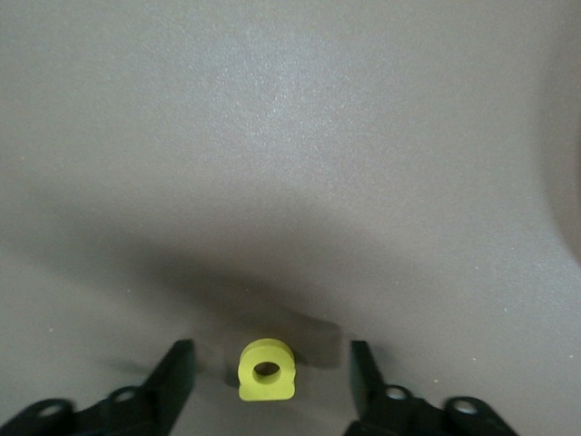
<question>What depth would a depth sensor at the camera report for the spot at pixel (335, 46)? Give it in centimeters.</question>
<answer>13.9</answer>
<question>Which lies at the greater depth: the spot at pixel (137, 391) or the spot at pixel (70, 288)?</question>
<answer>spot at pixel (70, 288)</answer>
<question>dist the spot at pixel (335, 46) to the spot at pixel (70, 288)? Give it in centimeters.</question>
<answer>14.5</answer>
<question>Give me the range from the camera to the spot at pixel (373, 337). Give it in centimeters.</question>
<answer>15.8</answer>
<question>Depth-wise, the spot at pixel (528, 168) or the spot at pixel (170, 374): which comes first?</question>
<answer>spot at pixel (170, 374)</answer>
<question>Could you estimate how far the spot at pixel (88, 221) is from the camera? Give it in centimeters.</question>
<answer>14.0</answer>
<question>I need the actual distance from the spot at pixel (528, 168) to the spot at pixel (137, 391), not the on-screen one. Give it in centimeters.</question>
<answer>17.7</answer>
